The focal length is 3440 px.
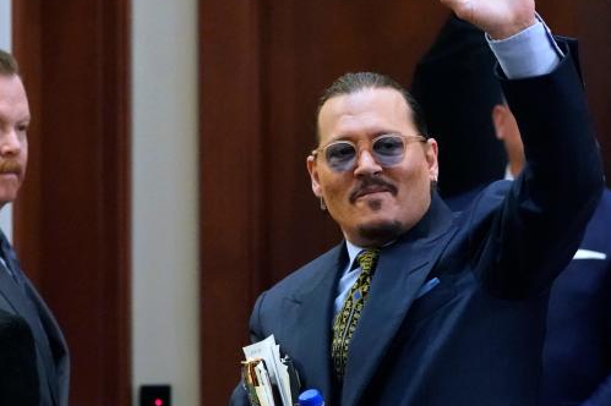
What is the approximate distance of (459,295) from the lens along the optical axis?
5.53 meters

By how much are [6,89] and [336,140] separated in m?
1.41

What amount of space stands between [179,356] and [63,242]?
0.47 m

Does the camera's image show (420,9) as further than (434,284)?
Yes

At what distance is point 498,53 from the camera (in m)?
5.08

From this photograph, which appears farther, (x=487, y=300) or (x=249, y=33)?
(x=249, y=33)

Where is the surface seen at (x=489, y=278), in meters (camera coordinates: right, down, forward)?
(0.29, 0.12, 5.47)

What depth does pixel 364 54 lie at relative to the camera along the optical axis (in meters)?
9.97

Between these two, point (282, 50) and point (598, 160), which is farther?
point (282, 50)

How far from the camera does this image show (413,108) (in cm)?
597

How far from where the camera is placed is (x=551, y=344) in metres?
8.63

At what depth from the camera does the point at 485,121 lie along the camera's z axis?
9.37 metres

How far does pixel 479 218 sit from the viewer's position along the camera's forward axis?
5.61 meters

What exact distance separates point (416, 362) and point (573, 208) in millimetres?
483

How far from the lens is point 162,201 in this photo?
9.89 m

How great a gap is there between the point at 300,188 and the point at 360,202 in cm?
425

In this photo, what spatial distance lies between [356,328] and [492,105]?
3.79 metres

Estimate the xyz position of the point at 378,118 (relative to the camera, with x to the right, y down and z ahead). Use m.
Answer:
(0.13, -0.15, 5.87)

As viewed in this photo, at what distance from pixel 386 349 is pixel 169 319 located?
4.44 meters

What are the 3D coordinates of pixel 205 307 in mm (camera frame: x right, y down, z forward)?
(-285, 298, 9770)

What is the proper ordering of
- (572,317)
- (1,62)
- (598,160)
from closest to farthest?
(598,160), (1,62), (572,317)

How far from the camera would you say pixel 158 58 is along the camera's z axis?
9859 millimetres

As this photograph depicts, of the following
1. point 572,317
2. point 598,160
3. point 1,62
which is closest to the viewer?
point 598,160
